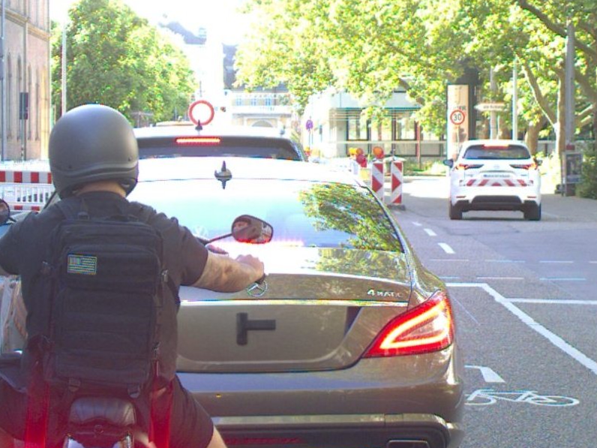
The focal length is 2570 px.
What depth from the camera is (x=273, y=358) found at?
972 cm

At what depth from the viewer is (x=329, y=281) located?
973 cm

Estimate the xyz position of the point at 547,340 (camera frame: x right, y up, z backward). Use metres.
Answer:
(1.92, -0.89, -19.88)

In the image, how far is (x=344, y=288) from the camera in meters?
9.71

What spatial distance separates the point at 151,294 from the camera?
7016mm

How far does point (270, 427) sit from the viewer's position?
956 cm

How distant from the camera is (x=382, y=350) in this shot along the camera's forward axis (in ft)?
31.9

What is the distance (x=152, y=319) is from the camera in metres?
7.09

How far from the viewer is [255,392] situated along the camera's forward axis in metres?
9.75

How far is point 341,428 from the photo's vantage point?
31.5 feet
